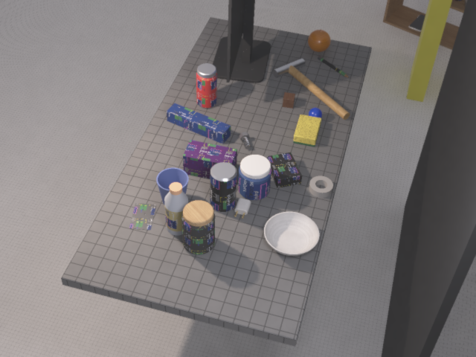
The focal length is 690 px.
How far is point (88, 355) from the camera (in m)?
2.275
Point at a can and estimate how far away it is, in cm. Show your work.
Location: (223, 187)
Edge pixels: (223, 162), (223, 211)
Size in the image = 211 - 162 = 49 px
True size ≈ 13.0 cm
Distance from the camera = focal length × true size / size in the image = 690 × 13.0 / 49 = 183.1 cm
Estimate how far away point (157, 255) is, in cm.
167.6
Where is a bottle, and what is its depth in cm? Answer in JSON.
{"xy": [175, 208], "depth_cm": 165.0}
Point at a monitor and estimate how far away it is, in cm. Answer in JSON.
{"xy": [248, 54], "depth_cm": 218.3}
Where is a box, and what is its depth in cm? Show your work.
Location: (198, 123)
Edge pixels: (167, 110), (229, 135)
Size in the image = √((229 - 167)² + (135 - 110)²) = 67 px
True size ≈ 19.4 cm
Distance from the camera = focal length × true size / size in the image = 690 × 19.4 / 67 = 199.8 cm
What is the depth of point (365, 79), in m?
3.354
